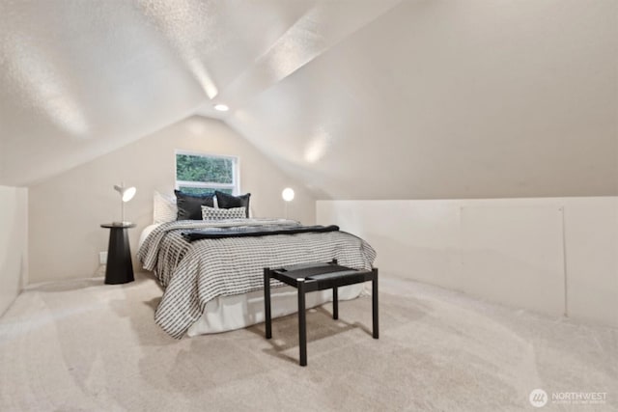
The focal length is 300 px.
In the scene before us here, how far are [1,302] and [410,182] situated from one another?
347 centimetres

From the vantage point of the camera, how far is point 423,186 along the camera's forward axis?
120 inches

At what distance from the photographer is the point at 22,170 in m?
2.20

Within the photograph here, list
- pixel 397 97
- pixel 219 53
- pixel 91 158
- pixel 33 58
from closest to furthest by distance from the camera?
1. pixel 33 58
2. pixel 219 53
3. pixel 397 97
4. pixel 91 158

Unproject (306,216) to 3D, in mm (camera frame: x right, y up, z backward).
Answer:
(-39, -172, -4930)

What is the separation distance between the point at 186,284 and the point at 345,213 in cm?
283

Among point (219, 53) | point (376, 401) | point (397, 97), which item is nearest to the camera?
point (376, 401)

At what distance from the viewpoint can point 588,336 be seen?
73.7 inches

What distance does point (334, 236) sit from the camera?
2.52 metres

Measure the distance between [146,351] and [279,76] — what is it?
218 centimetres

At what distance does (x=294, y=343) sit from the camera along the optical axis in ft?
5.87

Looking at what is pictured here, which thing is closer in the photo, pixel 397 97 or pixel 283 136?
pixel 397 97

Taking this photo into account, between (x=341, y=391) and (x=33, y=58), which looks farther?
(x=341, y=391)

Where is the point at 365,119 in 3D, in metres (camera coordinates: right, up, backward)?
(0.49, 0.75, -2.63)

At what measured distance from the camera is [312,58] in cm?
220

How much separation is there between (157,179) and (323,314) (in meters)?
2.74

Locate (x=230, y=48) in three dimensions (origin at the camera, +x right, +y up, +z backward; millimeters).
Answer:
(-415, 831, -1604)

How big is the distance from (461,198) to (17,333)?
11.6 feet

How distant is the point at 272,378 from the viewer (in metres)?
1.43

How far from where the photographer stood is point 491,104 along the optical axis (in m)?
1.93

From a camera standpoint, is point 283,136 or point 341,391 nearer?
point 341,391

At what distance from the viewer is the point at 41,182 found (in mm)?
3076

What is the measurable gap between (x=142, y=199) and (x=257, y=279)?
7.94 ft
